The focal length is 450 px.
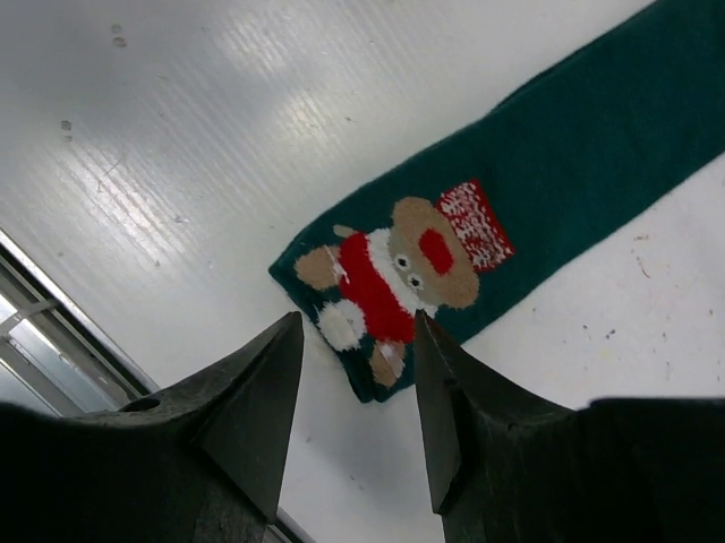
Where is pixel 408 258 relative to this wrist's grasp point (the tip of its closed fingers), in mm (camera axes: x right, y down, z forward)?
(21, -23, 44)

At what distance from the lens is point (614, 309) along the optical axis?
22.9 centimetres

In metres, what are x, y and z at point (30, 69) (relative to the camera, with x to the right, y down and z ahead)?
(-0.131, -0.076, 0.168)

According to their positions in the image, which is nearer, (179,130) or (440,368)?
(440,368)

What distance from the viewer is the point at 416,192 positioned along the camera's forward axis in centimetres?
19.3

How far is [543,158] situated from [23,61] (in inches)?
8.42

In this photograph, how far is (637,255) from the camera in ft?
0.749

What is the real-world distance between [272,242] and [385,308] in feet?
0.185

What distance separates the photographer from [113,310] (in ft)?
0.600

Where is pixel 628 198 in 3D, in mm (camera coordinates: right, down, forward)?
(124, -34, 214)

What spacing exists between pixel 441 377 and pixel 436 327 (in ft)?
0.122

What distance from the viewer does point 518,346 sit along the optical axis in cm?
22.1

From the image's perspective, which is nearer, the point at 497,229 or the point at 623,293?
the point at 497,229

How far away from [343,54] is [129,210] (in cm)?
11.1

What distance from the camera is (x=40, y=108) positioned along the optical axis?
170mm

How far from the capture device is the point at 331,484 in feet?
0.687

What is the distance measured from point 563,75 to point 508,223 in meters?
0.071

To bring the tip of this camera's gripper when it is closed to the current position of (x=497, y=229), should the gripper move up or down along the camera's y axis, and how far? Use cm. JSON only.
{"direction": "up", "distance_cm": 3.7}

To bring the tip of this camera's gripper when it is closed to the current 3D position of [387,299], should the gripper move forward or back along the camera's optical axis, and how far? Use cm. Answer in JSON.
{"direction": "forward", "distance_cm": 4.3}

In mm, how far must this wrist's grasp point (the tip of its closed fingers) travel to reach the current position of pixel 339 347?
35

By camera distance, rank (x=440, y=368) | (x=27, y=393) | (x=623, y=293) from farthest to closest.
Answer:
(x=623, y=293) > (x=27, y=393) > (x=440, y=368)

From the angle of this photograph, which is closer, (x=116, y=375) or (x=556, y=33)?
(x=116, y=375)

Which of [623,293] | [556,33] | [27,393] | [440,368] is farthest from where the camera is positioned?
[623,293]

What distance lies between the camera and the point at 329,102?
19.1cm

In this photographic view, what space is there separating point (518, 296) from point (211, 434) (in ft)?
0.551

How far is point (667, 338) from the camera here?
0.779ft

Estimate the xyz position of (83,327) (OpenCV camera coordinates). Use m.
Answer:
(-0.119, 0.024, 0.182)
